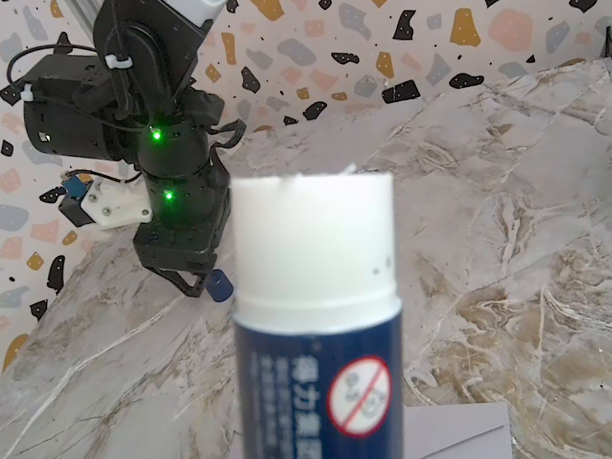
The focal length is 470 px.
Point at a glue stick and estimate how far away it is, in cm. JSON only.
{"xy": [313, 227], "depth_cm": 5.9}
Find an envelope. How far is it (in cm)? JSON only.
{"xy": [458, 438], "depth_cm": 33.6}
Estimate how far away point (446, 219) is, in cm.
48.7
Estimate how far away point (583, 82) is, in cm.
56.3
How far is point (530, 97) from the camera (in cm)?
57.8
